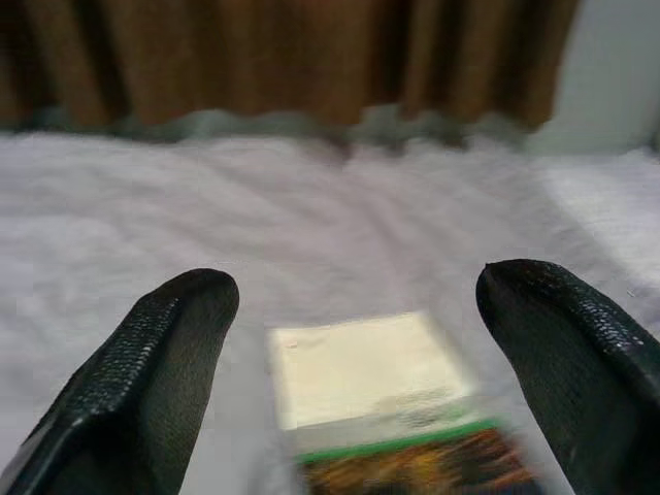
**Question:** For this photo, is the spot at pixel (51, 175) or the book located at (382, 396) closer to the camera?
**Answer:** The closer one is the book located at (382, 396).

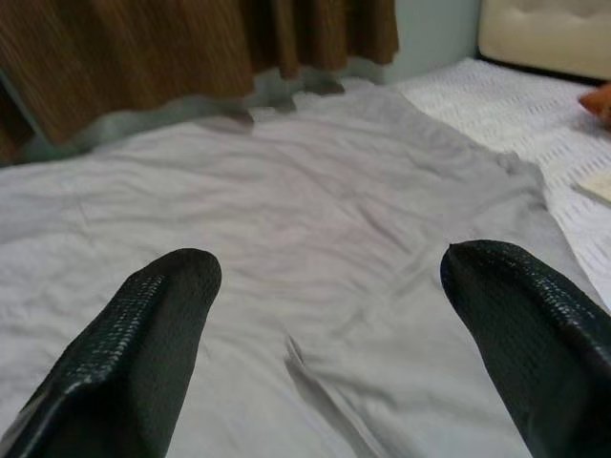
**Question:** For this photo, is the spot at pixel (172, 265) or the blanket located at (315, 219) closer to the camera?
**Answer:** The closer one is the spot at pixel (172, 265).

